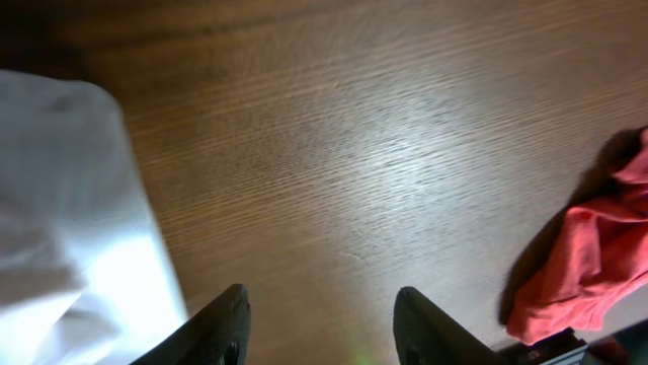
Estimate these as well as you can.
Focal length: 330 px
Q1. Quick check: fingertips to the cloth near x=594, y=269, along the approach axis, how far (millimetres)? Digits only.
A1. 104

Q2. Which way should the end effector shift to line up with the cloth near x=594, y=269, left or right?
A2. right

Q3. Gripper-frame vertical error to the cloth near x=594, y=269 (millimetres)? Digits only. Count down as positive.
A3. 73

